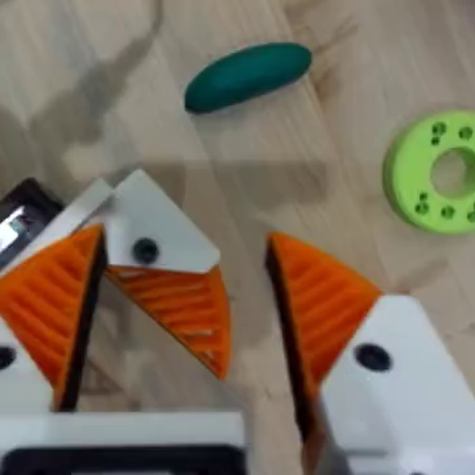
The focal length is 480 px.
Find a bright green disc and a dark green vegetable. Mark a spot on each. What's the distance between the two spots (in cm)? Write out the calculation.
Bright green disc: at (449, 172), depth ≈ 35.6 cm
Dark green vegetable: at (246, 77), depth ≈ 32.3 cm
Gap in the image plane ≈ 16.6 cm
Depth gap = 35.6 − 32.3 = 3.3 cm
Distance = √(gap in the image plane² + depth gap²) = √(16.6² + 3.3²) = 16.9 cm
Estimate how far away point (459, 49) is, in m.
0.35
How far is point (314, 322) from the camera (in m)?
0.13
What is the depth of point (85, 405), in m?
0.38
